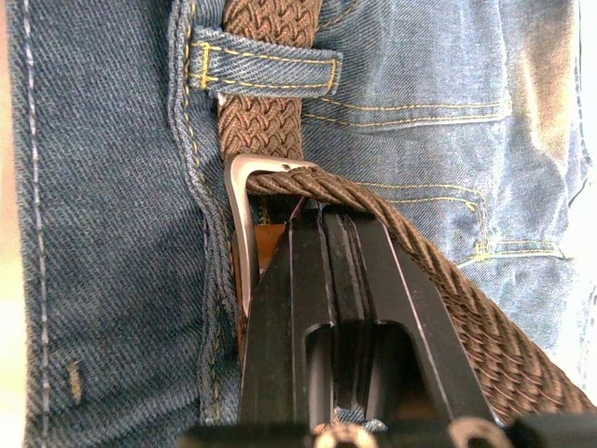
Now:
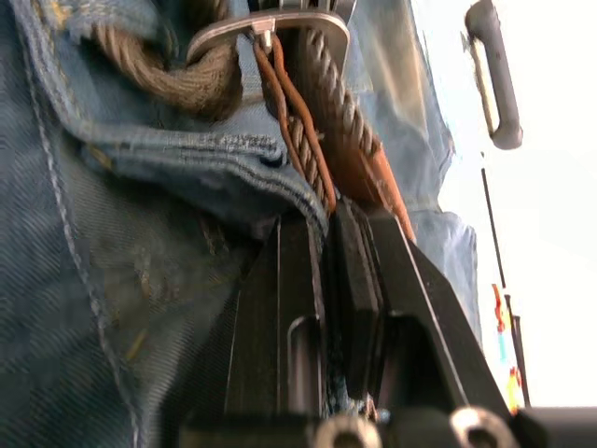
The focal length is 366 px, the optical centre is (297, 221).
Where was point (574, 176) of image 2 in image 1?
out of view
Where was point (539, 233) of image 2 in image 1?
out of view
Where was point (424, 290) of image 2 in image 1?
on the gripper
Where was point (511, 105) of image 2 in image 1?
out of view
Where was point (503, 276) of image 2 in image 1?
out of view
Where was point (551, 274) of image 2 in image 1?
out of view
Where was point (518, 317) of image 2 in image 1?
out of view
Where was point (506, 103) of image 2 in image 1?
out of view
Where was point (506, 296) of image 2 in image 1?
out of view
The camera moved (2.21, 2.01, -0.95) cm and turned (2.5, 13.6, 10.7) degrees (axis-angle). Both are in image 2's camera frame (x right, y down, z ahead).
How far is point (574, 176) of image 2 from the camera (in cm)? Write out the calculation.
In image 1: out of view, so can't triangulate
Estimated depth ~ 53.7 cm
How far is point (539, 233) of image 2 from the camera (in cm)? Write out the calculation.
In image 1: out of view, so can't triangulate
Estimated depth ~ 56.2 cm
